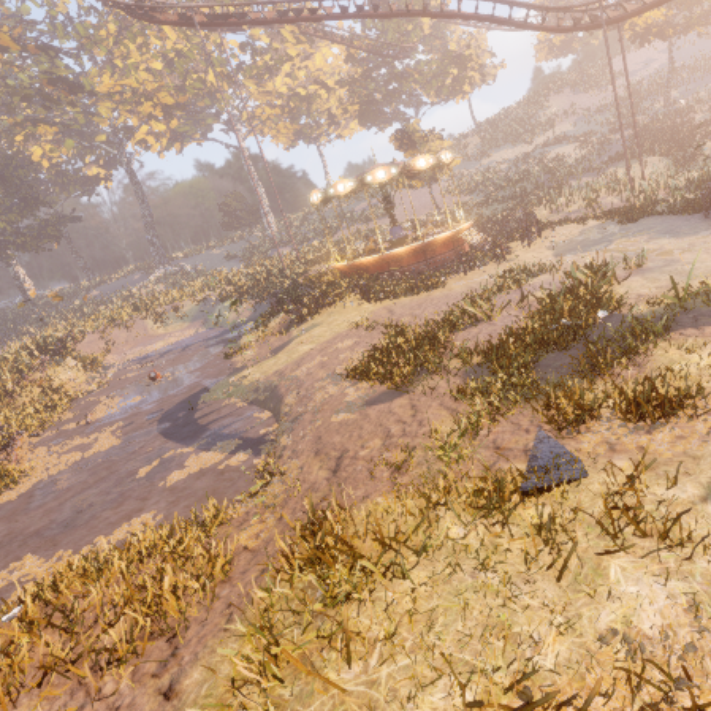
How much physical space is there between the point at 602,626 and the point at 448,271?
60.4ft

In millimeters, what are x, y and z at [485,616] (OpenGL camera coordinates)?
(1042, -2056, -3989)

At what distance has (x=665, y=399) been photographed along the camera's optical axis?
599 cm

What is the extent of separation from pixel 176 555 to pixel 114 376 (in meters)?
20.9

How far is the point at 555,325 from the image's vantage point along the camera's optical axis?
30.6 feet

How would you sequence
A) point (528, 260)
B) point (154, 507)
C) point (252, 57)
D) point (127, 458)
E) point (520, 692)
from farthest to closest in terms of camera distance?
point (252, 57), point (528, 260), point (127, 458), point (154, 507), point (520, 692)

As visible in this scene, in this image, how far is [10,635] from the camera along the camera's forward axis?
6.10 metres

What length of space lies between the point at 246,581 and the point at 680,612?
458 cm

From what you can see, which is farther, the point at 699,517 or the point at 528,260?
the point at 528,260

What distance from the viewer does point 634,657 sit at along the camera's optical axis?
352 centimetres

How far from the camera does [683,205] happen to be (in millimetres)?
18633

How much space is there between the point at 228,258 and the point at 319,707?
2311 inches

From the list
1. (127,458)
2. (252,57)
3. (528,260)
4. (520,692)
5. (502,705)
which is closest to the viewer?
(502,705)

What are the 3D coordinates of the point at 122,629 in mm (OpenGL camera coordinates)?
(-2364, -2819, -5656)

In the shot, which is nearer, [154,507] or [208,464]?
[154,507]

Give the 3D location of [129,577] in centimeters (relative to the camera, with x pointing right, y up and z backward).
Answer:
(-282, -279, -689)

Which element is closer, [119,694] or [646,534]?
[646,534]

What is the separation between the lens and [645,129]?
40095 millimetres

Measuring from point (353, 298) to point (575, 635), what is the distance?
1765 cm

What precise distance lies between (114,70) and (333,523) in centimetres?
6000

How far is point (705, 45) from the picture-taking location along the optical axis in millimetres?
54600

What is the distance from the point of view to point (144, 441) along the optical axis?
46.7 feet

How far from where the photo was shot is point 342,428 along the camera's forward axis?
9.19m
